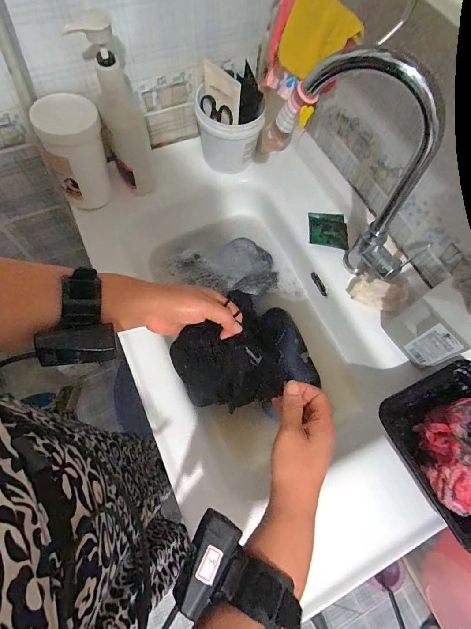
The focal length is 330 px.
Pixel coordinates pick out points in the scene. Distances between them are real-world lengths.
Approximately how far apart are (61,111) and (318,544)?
0.73 meters

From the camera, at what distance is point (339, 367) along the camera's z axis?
24.35 inches

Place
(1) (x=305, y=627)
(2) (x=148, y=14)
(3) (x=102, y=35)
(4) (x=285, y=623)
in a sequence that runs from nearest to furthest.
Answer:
(4) (x=285, y=623) → (3) (x=102, y=35) → (2) (x=148, y=14) → (1) (x=305, y=627)

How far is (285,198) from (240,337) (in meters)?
0.30

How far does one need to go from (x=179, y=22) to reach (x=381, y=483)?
2.470ft

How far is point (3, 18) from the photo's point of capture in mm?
443

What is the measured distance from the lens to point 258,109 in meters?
0.56

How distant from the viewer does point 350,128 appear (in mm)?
579

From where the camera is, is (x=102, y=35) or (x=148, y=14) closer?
(x=102, y=35)

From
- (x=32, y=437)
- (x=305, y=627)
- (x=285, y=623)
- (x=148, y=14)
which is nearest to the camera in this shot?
(x=285, y=623)

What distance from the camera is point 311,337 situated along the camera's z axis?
651 mm

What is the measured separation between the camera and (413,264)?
56.0 centimetres

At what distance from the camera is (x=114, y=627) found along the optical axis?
0.39 m

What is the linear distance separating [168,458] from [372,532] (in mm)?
292

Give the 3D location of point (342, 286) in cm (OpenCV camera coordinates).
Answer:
(20.0, -5.3, 62.7)

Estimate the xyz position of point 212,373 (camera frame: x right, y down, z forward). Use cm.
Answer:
(-4.0, 10.4, 59.1)

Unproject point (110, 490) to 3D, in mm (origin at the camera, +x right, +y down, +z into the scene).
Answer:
(-159, 224, 424)

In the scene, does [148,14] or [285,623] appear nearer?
[285,623]

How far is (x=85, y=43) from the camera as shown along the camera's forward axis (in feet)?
1.61

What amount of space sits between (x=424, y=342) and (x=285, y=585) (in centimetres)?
36.5

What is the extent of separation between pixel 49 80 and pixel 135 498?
0.66 meters

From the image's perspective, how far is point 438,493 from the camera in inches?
15.78

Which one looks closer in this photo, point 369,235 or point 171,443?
point 171,443
